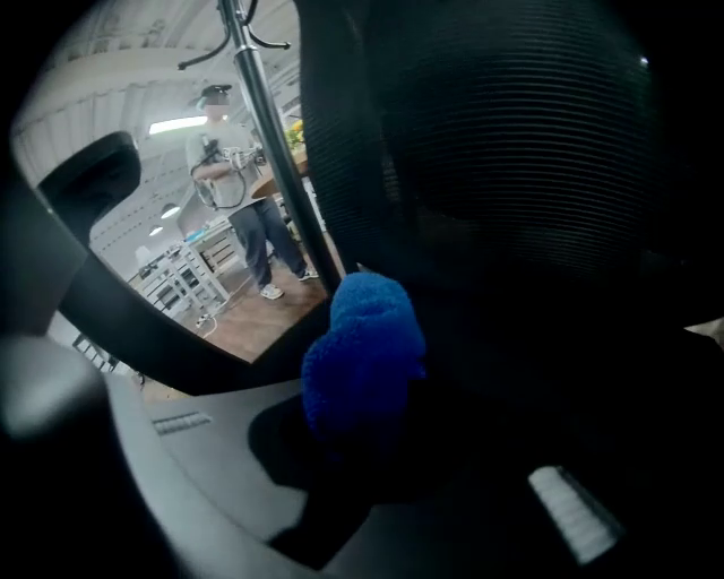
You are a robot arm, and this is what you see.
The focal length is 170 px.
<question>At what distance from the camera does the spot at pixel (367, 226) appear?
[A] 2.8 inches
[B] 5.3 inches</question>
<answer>B</answer>
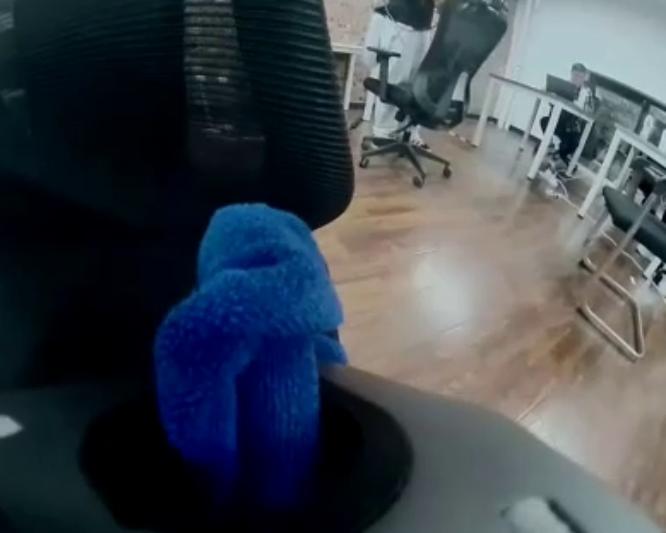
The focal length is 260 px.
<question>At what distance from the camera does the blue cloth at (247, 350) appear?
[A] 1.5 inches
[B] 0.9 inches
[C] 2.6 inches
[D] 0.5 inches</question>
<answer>C</answer>
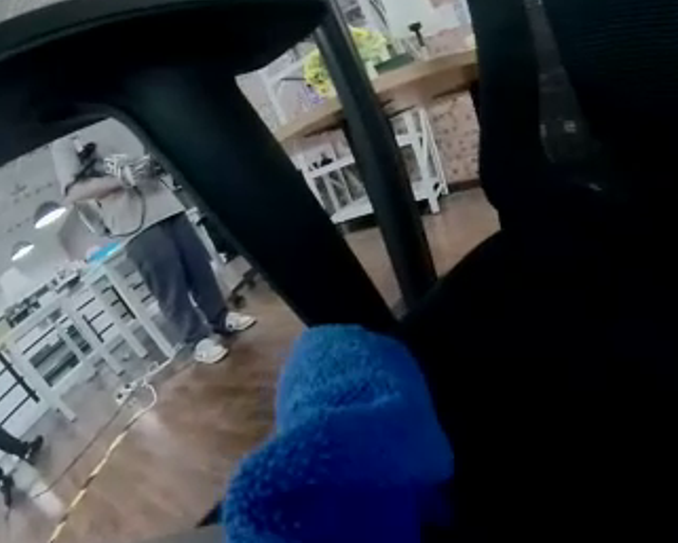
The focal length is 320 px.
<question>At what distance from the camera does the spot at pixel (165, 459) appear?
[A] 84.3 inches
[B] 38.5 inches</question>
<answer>B</answer>
